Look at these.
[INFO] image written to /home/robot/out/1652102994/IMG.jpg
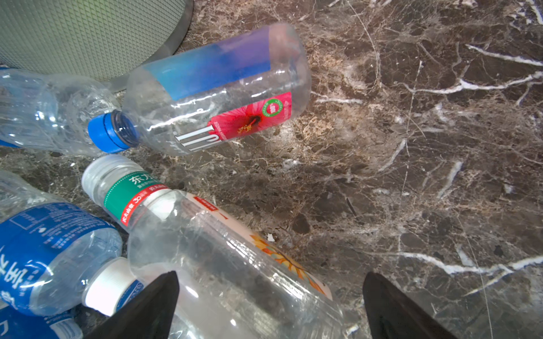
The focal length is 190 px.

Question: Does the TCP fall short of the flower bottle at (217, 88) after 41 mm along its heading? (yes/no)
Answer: yes

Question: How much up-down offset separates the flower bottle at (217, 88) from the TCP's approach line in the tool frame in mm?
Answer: 78 mm up

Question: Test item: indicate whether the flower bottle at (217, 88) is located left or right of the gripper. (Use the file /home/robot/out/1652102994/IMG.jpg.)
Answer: left

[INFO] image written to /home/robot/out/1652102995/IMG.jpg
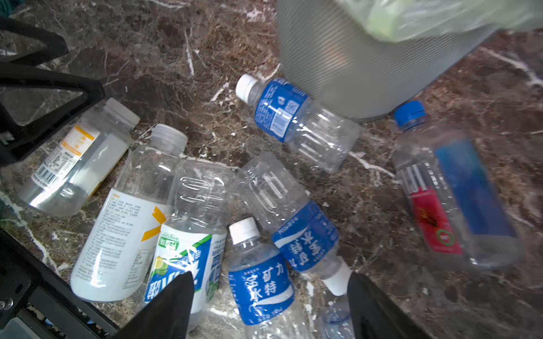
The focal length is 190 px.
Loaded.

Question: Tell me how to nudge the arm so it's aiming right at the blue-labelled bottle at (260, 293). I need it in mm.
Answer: 7 mm left / 87 mm down

